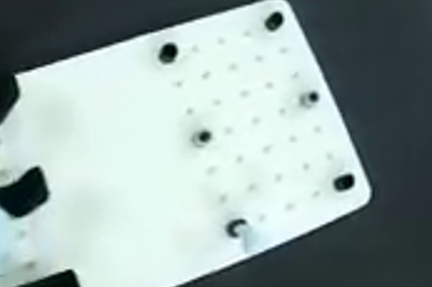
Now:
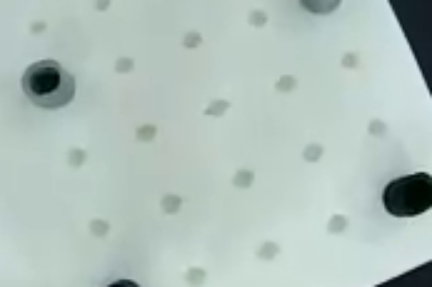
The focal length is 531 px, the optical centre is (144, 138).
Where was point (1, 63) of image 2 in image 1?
[173, 127]
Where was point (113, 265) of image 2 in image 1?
[230, 214]
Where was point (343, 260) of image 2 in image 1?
[319, 210]
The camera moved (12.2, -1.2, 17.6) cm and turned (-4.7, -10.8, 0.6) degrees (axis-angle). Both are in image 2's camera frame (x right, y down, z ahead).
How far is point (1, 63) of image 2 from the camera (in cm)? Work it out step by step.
Match in image 1: (173, 127)
Lens distortion: too large to triangulate
Depth ≈ 14.8 cm
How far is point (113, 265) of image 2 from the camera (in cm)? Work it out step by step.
Match in image 1: (230, 214)
Lens distortion: small
With the camera's turn undone = (230, 214) rotated by (4.7, 10.8, -0.6) degrees = (337, 171)
Disparity in x = 337 - 113 = 224 px
Pixels from centre = 337 - 144 = 193 px
Depth = (focal length · move right - pixels from centre · move ahead) / disparity = (531 · 12.2 - 193 · 17.6) / 224 = (6478.2 - 3396.8) / 224 = 3081.4 / 224 = 13.8 cm
